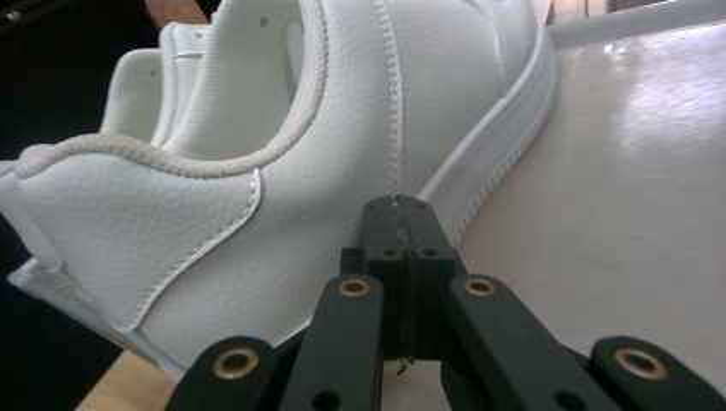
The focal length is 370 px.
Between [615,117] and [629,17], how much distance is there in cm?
8.2

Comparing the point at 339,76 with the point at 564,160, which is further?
the point at 564,160

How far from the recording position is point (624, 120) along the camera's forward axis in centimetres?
16.6

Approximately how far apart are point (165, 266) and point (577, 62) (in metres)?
0.226

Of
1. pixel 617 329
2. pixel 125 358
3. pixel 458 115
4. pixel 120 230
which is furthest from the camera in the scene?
pixel 125 358

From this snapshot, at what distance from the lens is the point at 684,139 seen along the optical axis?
147 mm

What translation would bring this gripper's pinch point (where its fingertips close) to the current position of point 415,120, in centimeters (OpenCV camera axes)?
(0.9, -3.4, 0.9)

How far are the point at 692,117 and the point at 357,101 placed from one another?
146mm

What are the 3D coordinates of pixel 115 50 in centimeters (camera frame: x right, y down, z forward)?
(-71.8, -45.0, 107.8)

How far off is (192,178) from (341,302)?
0.168 ft

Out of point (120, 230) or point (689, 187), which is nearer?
point (120, 230)

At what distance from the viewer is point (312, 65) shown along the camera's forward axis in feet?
0.327

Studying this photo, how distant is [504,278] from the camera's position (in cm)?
14.0

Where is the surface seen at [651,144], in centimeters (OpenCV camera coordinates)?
(11.9, -2.5, 15.2)

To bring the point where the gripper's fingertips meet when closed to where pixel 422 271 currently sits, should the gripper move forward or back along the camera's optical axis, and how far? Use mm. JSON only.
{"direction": "back", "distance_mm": 35}

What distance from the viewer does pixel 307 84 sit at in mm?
99

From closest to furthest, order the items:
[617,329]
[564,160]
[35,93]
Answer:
[617,329]
[564,160]
[35,93]

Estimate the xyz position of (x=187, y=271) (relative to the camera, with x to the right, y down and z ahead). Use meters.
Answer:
(-0.045, 0.017, 0.096)

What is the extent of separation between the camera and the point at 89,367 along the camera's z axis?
44.06 inches

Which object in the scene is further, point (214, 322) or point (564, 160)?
point (564, 160)

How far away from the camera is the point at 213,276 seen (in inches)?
3.85

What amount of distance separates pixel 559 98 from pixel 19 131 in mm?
1208

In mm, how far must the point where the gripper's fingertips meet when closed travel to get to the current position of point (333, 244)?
18

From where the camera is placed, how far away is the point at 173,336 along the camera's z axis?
104 millimetres

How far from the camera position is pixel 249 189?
94 millimetres

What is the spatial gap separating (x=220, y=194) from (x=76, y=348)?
134.7 centimetres

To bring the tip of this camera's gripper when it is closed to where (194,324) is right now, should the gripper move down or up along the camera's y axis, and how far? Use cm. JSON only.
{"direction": "down", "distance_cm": 2.7}
